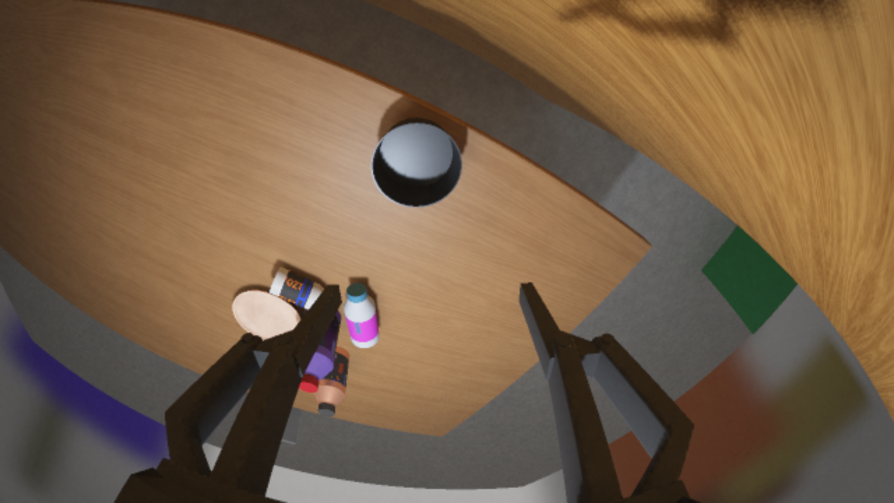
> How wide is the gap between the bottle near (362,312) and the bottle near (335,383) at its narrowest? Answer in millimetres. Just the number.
72
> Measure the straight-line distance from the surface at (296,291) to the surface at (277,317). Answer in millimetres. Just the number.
127
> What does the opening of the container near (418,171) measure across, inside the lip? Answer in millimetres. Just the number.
94
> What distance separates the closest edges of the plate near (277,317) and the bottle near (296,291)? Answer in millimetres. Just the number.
21
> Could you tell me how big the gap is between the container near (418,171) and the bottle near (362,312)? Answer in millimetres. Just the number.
161
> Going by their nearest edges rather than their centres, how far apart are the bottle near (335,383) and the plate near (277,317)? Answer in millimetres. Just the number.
56
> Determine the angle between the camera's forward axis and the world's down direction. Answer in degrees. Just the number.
37
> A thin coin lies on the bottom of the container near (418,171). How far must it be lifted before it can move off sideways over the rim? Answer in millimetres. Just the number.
43
